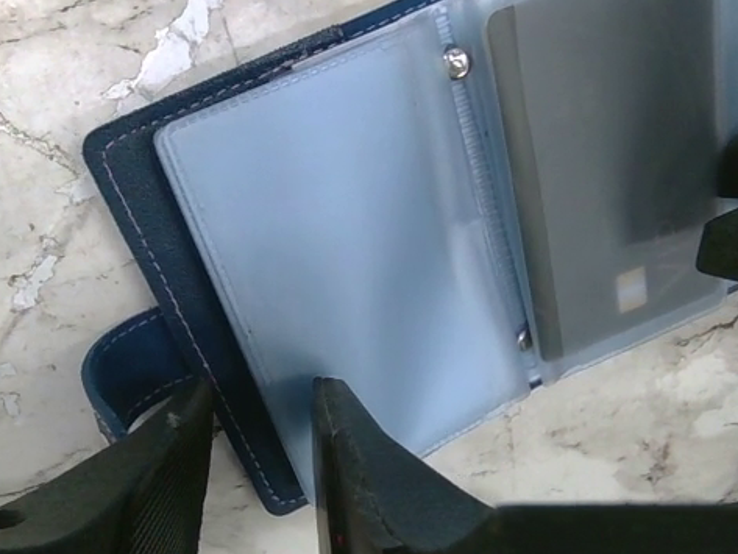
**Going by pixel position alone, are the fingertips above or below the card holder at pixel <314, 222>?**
Below

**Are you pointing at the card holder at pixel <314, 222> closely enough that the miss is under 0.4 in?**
No

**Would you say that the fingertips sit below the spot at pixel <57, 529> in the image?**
No

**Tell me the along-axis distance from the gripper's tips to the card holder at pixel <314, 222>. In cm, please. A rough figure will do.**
Roughly 3 cm

